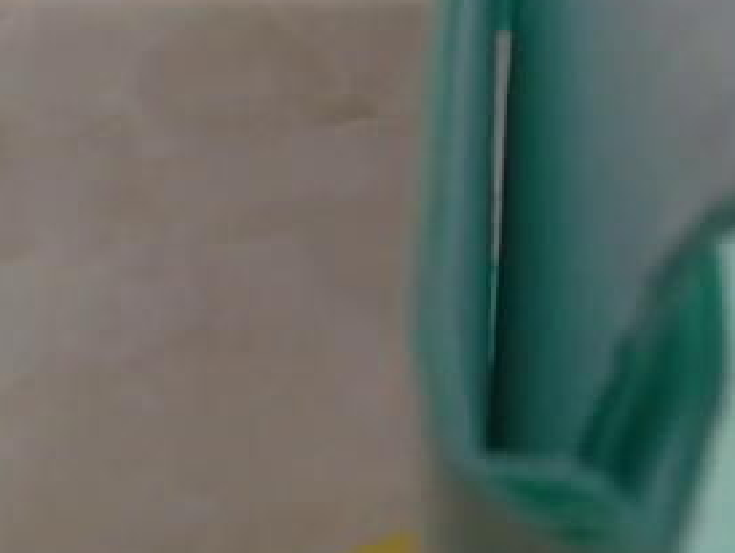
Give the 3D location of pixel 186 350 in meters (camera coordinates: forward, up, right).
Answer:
(0.147, -0.010, -0.024)

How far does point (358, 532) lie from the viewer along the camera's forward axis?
5.41 inches

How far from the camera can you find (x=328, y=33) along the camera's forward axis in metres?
0.18

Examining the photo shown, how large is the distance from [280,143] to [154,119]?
0.02 metres

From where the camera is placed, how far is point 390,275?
0.514ft

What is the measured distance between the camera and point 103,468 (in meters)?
0.14

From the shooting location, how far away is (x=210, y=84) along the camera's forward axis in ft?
0.56

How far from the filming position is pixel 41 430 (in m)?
0.14

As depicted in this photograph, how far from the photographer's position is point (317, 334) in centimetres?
15.0

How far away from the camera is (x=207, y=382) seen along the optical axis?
0.14 m

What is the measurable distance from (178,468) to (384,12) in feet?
0.29

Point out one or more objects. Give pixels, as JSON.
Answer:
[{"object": "paper box", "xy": [561, 363]}]

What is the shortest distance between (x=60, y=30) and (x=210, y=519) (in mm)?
82

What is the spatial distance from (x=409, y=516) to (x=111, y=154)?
0.07 meters

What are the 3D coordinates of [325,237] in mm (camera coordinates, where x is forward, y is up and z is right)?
(159, 6, -6)
